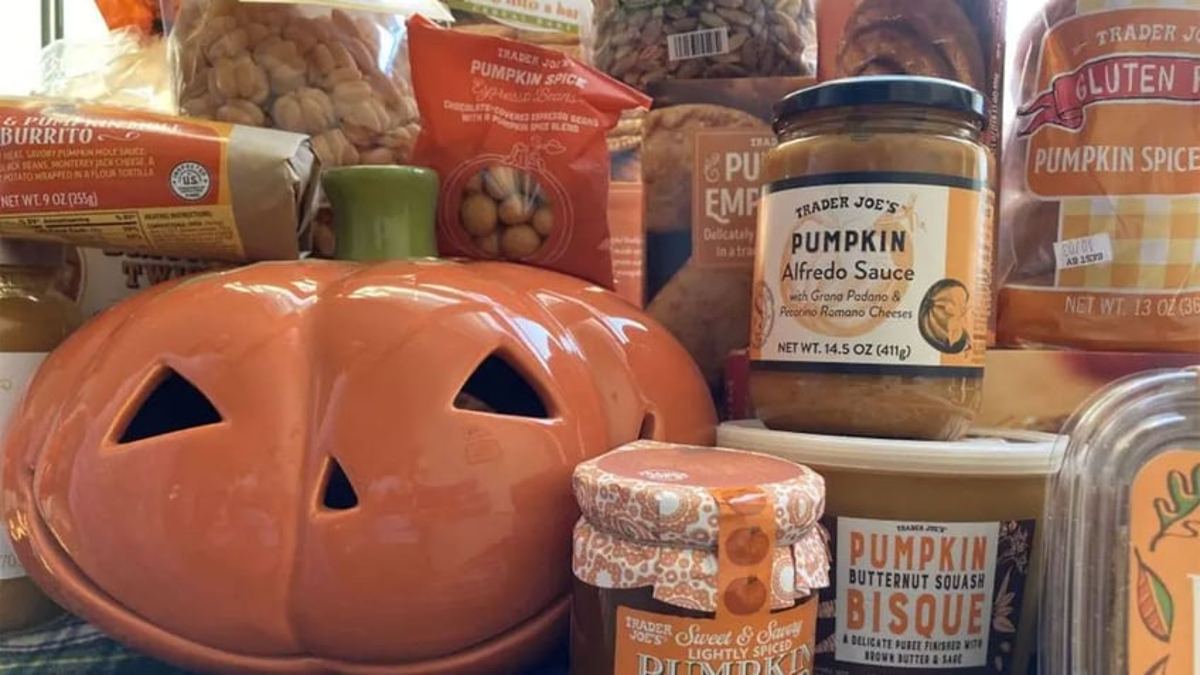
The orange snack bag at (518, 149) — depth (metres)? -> The orange snack bag at (518, 149) sits about 0.613 metres away.
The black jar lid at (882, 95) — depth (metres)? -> The black jar lid at (882, 95) sits about 0.524 metres away.
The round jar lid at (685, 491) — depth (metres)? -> The round jar lid at (685, 491) sits about 0.450 metres away.
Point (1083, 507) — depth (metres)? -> Point (1083, 507) sits about 0.488 metres away.
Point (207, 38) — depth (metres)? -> Point (207, 38) sits about 0.614 metres away.
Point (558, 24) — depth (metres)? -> Point (558, 24) sits about 0.698 metres away.
